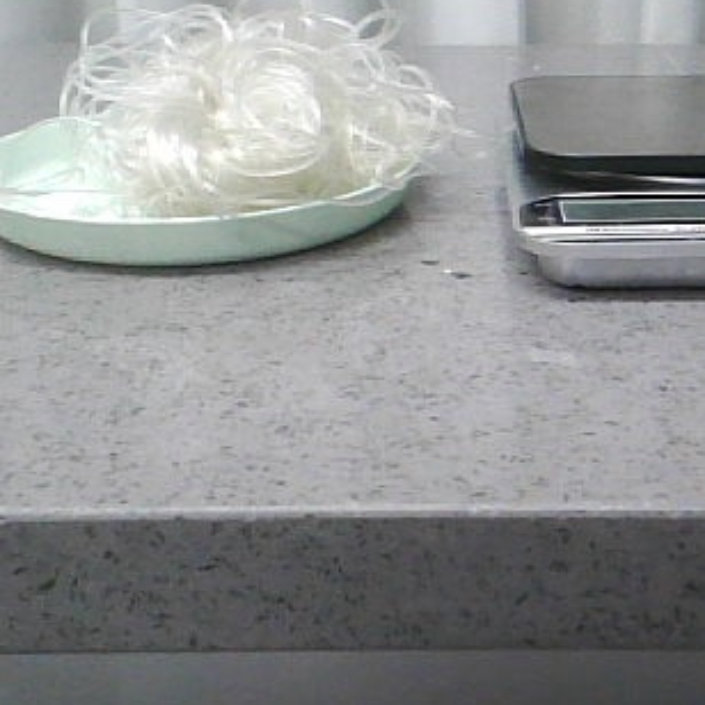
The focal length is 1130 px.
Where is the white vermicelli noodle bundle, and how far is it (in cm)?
(300, 94), 39.6 cm
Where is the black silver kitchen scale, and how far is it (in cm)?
(628, 181), 42.0 cm
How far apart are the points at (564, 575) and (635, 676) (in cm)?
5.3
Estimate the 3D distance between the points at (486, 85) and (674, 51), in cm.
14.3
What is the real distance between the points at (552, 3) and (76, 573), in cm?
74.3
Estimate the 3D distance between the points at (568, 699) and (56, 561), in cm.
13.6
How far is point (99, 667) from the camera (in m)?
0.297
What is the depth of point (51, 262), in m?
0.401
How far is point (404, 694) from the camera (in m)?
0.299
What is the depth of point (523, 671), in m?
0.297
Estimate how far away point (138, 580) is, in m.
0.265
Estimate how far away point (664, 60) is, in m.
0.846
